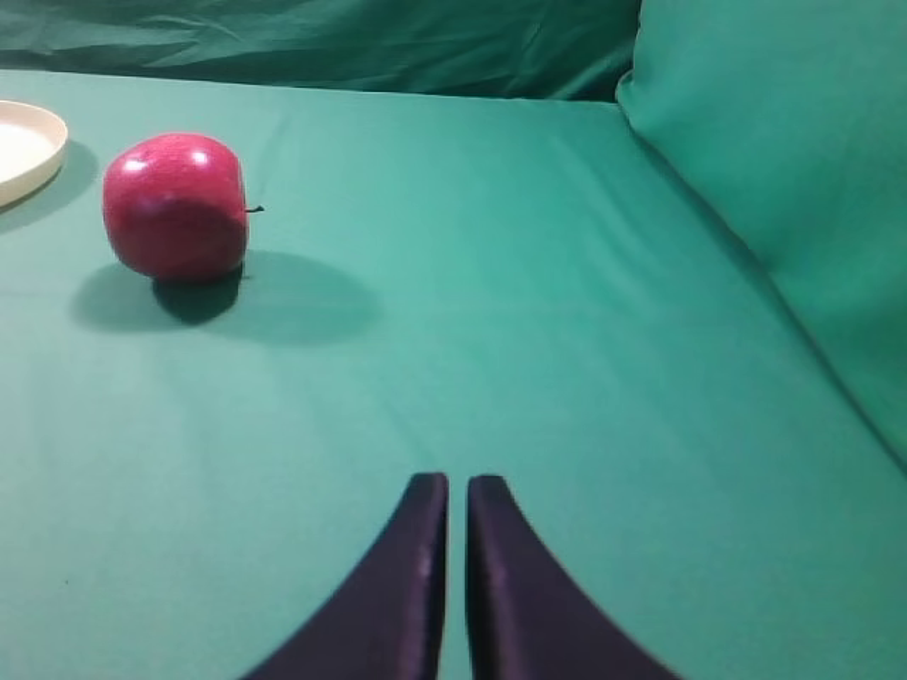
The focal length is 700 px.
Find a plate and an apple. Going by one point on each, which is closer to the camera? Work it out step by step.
Plate: pixel (33, 133), depth: about 53.2 cm
Apple: pixel (175, 197), depth: about 35.0 cm
Depths: 35.0 < 53.2
Answer: apple
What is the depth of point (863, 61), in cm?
32.0
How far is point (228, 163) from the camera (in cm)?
37.8
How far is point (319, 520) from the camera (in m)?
0.28
